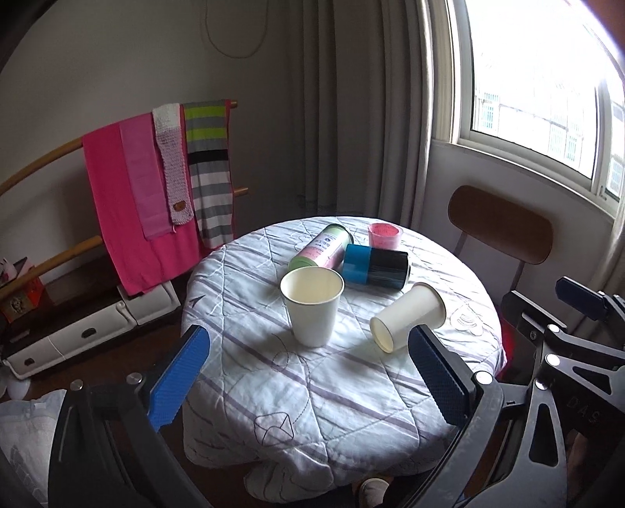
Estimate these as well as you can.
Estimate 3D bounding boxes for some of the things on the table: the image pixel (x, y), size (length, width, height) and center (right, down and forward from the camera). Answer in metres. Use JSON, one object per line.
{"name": "white paper cup", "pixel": [311, 295], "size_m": [0.073, 0.067, 0.082], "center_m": [-0.002, 0.072, 0.303]}

